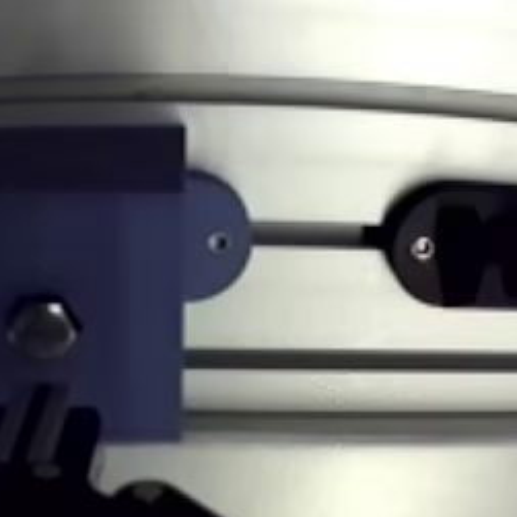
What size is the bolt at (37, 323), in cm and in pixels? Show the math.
Real size ≈ 1.8 cm
Edges: (12, 311), (75, 342)
Size in the image = sqrt((75 - 12)^2 + (342 - 311)^2) = 70 px
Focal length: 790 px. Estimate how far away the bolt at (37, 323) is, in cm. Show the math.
Depth = focal length * real size / size in the image = 790 * 1.8 / 70 = 20.3 cm
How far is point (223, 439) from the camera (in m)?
0.30
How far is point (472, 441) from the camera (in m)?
0.30
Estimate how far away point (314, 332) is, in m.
0.29
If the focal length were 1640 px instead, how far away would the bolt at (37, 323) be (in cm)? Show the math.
Depth = focal length * real size / size in the image = 1640 * 1.8 / 70 = 42.2 cm
